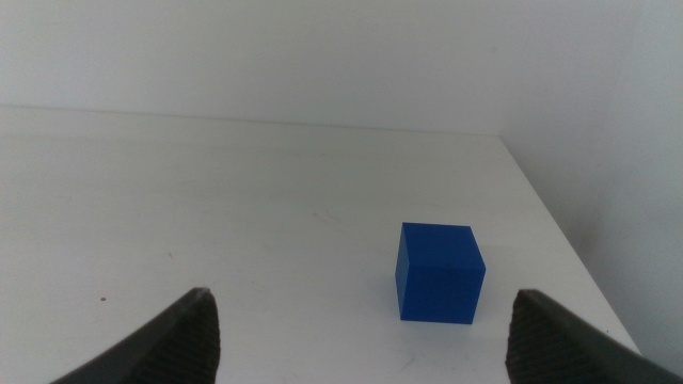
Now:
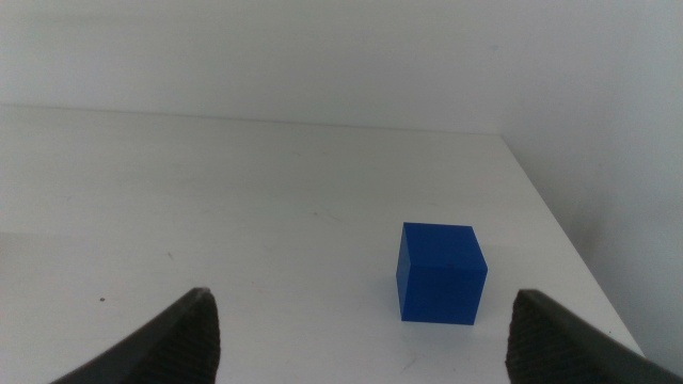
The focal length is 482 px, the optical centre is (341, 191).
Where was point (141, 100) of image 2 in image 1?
[141, 101]
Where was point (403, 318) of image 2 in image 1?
[402, 317]
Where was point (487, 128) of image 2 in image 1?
[486, 129]
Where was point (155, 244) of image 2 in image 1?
[155, 244]
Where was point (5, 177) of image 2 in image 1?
[6, 178]
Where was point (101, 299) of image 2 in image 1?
[102, 298]
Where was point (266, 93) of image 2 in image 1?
[265, 94]
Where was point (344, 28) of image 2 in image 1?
[343, 29]
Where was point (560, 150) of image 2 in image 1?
[559, 151]
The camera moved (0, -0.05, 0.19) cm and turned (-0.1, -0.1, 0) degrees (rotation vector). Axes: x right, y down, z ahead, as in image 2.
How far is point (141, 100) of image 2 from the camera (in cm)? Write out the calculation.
Same point in image 1: (141, 101)
Lens distortion: small
Without the rotation = (141, 101) rotated by (0.1, 0.1, 0) degrees = (142, 100)
Shift in x = 142 - 141 = 1 px, too small to triangulate
Estimated depth ~ 64.3 cm
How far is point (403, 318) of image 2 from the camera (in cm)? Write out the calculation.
Same point in image 1: (402, 317)
Lens distortion: small
Without the rotation = (402, 317) rotated by (0.1, 0.1, 0) degrees = (403, 316)
Shift in y = 316 - 318 = -2 px, too small to triangulate
Estimated depth ~ 34.2 cm
